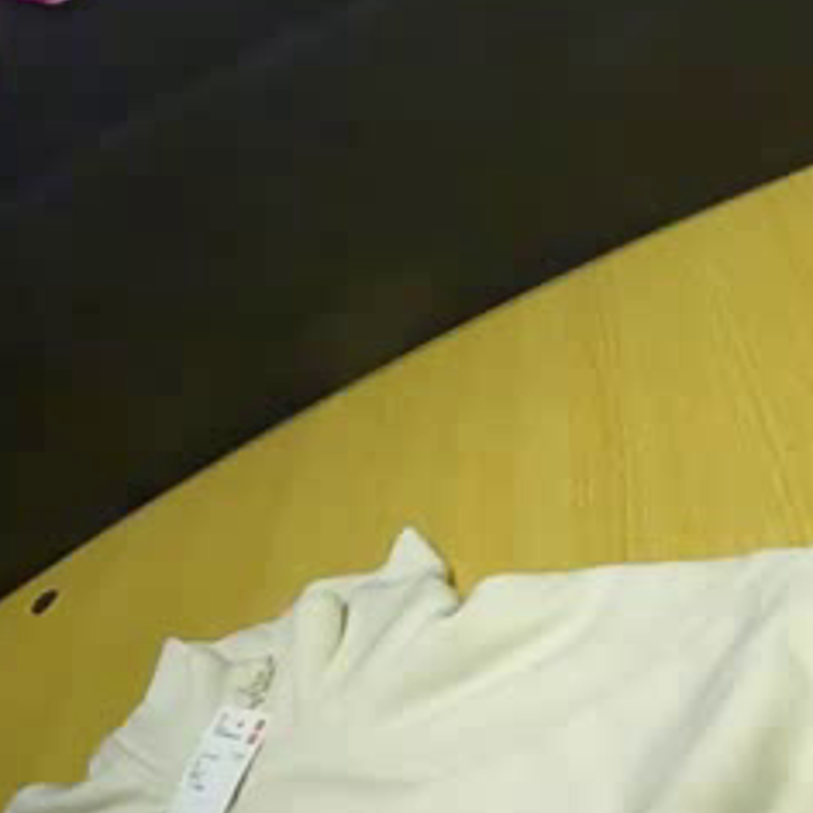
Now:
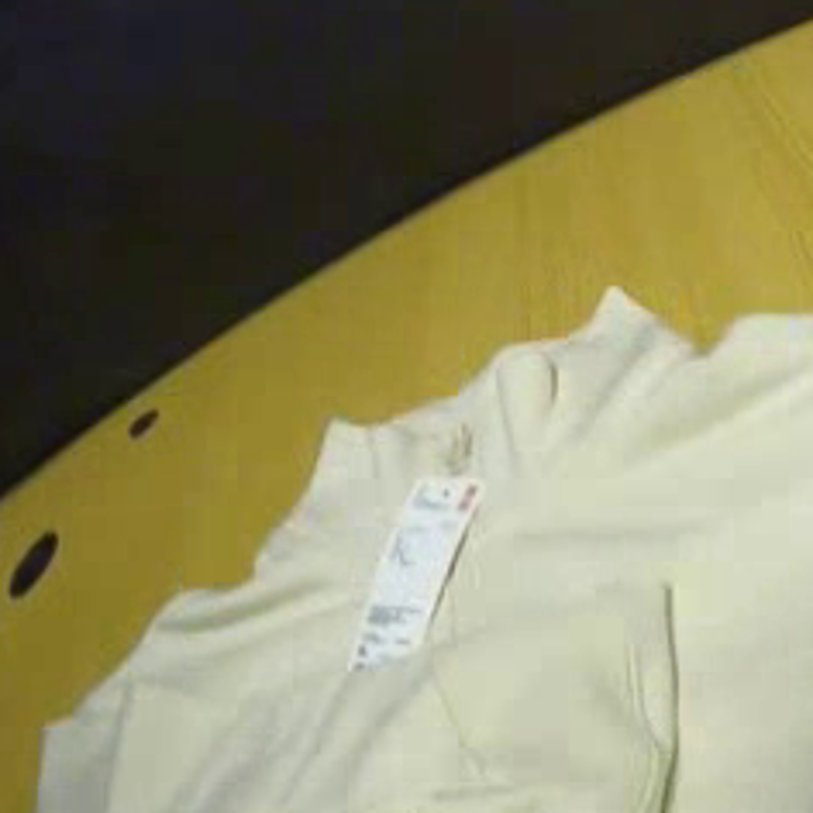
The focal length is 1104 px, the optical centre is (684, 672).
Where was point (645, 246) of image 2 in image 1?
[462, 477]
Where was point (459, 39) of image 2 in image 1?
[313, 253]
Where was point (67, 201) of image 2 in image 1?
out of view
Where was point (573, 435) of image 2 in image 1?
[345, 680]
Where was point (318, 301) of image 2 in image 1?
[196, 497]
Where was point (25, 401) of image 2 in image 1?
out of view
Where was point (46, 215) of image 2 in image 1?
out of view
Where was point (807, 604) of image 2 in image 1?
out of view
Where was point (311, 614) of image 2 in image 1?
out of view
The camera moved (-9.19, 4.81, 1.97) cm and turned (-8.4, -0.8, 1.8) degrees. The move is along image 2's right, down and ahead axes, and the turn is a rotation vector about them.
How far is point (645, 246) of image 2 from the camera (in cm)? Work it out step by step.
Match in image 1: (462, 477)
Lens distortion: too large to triangulate
Depth by eye ≈ 49.9 cm
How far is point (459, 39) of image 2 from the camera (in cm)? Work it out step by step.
Match in image 1: (313, 253)
Lens distortion: too large to triangulate
Depth by eye ≈ 50.5 cm
